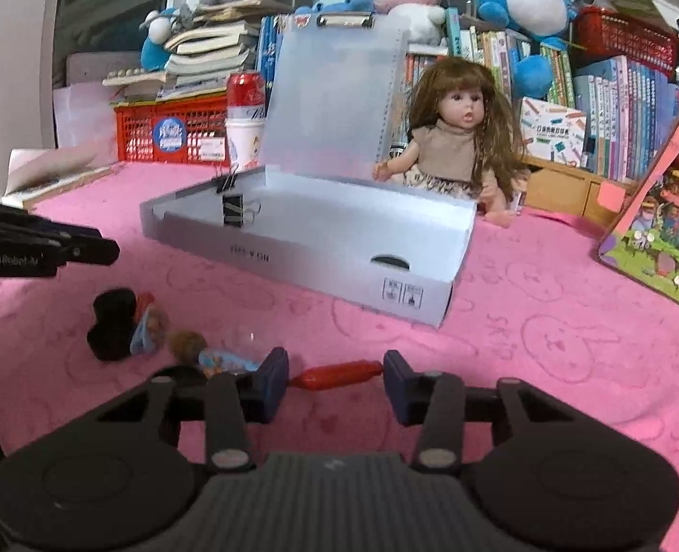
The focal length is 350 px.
Along the camera's viewing axis, the spot at pixel x=454, y=506 is 4 centimeters out.
Judging by eye, the spot at pixel x=110, y=8 is 55 centimeters from the camera.
The estimated depth of the spot at pixel x=191, y=110 from the camera is 62 centimeters.
From the viewpoint of this photo, the spot at pixel x=109, y=354 is 17 centimeters away.
